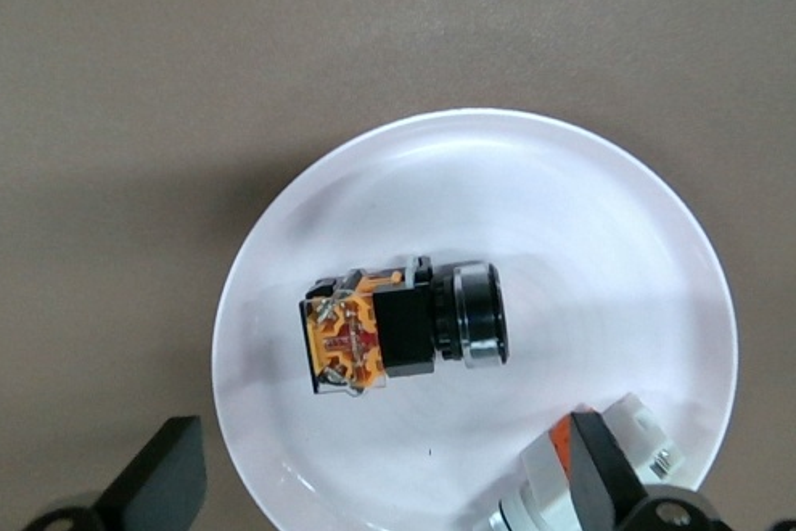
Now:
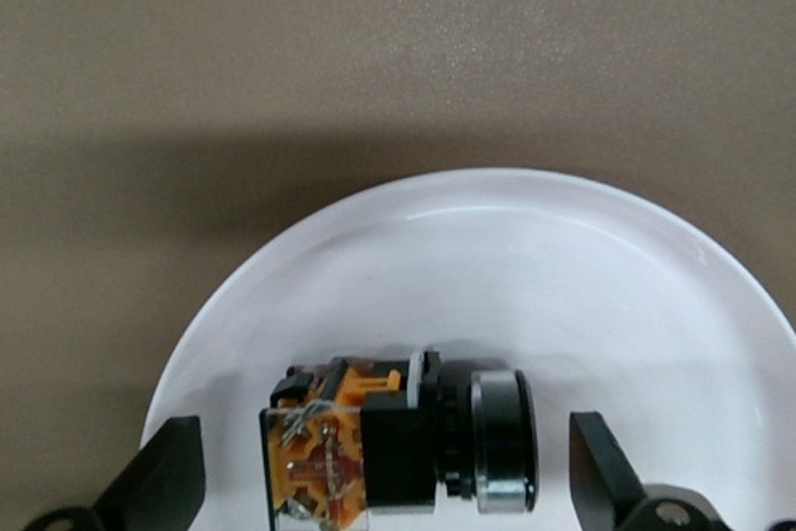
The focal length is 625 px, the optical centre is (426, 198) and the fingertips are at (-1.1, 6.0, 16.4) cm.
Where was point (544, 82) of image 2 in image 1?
[492, 46]
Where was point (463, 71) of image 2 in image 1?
[430, 43]
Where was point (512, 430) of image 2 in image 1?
[485, 305]
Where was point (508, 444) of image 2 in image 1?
[483, 313]
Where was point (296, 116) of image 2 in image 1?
[307, 88]
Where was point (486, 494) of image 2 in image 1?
[469, 352]
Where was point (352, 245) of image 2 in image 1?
[356, 181]
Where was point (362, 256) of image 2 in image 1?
[365, 188]
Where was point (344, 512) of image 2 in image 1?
[367, 373]
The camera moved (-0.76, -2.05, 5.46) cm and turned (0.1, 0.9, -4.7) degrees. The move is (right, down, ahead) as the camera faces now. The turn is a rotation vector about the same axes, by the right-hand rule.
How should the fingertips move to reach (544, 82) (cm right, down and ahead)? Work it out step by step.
Match in image 1: (492, 46)
Lens distortion: small
Without the rotation = (492, 46) rotated by (-0.1, -0.9, 4.7) degrees = (494, 53)
Disparity in x = 494 − 544 = -50 px
Pixels from centre = 494 − 426 = 68 px
Depth = (focal length × move right − pixels from centre × move ahead) ÷ disparity = (625 × (-0.76) − 68 × 5.46) ÷ (-50) = (-475 − 371.28) ÷ (-50) = -846.28 ÷ (-50) = 16.9 cm
Right of the camera = (x − centre x) × depth ÷ focal length = (544 − 426) × 16.9 ÷ 625 = 3.2 cm
Down from the camera = (y − centre y) × depth ÷ focal length = (82 − 198) × 16.9 ÷ 625 = -3.1 cm
Offset = (right, down, depth) − fingertips = (3.2, -3.1, 16.9) − (-1.1, 6.0, 16.4) = (4.3, -9.1, 0.5) cm
Between the fingers? no
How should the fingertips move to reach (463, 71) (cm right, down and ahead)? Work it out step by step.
Match in image 1: (430, 43)
Lens distortion: small
Without the rotation = (430, 43) rotated by (-0.1, -0.9, 4.7) degrees = (433, 45)
Disparity in x = 433 − 463 = -30 px
Pixels from centre = 433 − 426 = 7 px
Depth = (focal length × move right − pixels from centre × move ahead) ÷ disparity = (625 × (-0.76) − 7 × 5.46) ÷ (-30) = (-475 − 38.22) ÷ (-30) = -513.22 ÷ (-30) = 17.1 cm
Right of the camera = (x − centre x) × depth ÷ focal length = (463 − 426) × 17.1 ÷ 625 = 1.0 cm
Down from the camera = (y − centre y) × depth ÷ focal length = (71 − 198) × 17.1 ÷ 625 = -3.5 cm
Offset = (right, down, depth) − fingertips = (1.0, -3.5, 17.1) − (-1.1, 6.0, 16.4) = (2.1, -9.5, 0.7) cm
Between the fingers? no
